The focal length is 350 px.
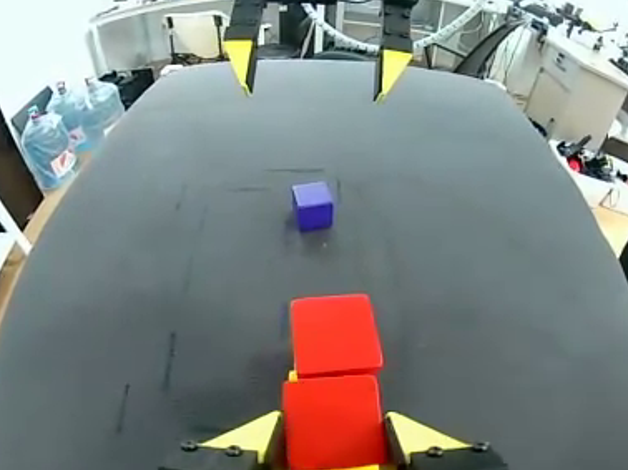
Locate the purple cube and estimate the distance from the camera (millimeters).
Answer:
[313,205], 297 millimeters

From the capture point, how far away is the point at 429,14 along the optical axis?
2.152m

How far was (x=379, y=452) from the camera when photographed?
0.294 feet

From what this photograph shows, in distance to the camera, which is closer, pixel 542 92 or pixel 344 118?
pixel 344 118

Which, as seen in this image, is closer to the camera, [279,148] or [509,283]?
[509,283]

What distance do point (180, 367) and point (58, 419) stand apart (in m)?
0.117

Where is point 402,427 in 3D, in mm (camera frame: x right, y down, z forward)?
(26, 56, 88)

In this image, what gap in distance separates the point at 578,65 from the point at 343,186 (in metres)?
1.777

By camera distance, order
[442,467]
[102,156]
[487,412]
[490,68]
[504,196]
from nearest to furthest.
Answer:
[442,467] → [487,412] → [504,196] → [102,156] → [490,68]

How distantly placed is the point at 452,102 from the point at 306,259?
1.344ft

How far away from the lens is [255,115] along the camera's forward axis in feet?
1.532

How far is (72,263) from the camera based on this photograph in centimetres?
29.2

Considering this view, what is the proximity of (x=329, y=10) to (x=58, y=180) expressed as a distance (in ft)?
6.450

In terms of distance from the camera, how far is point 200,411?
0.678ft

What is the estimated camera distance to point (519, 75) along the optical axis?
6.724 feet

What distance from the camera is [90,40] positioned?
2.004m

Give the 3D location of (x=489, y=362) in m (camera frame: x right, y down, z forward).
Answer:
(0.134, 0.094, 0.230)

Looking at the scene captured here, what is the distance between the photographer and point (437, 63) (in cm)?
239.8

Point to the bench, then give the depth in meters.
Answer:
(120, 311), 0.258 meters
